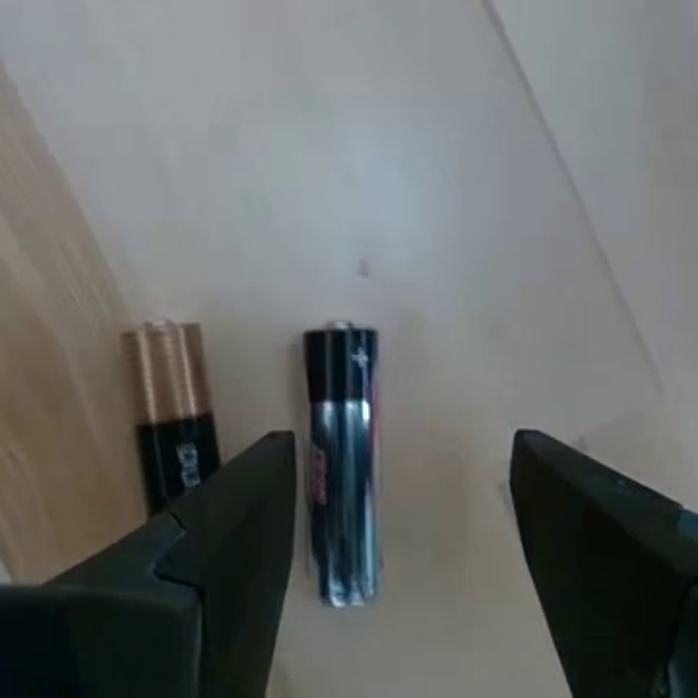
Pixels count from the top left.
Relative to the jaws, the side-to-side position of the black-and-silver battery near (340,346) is 0.011 m to the left.
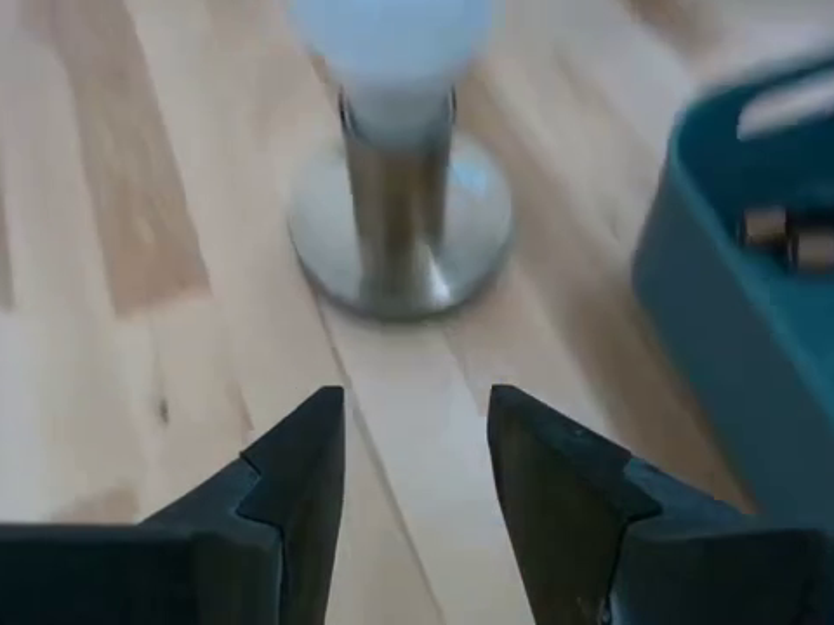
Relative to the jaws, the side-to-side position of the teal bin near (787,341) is 0.101 m to the right.
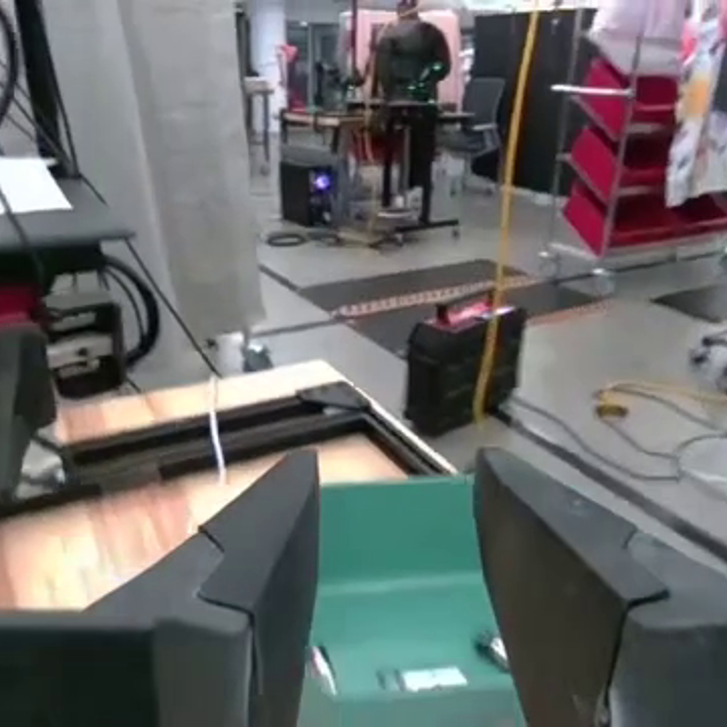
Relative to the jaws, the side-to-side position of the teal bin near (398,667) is 0.031 m to the right.
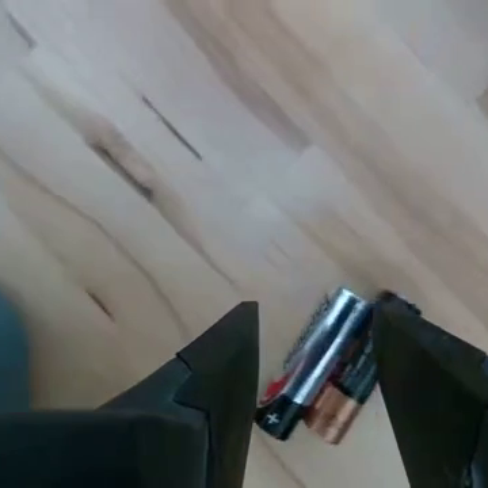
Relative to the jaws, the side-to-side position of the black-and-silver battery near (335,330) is 0.008 m to the right.
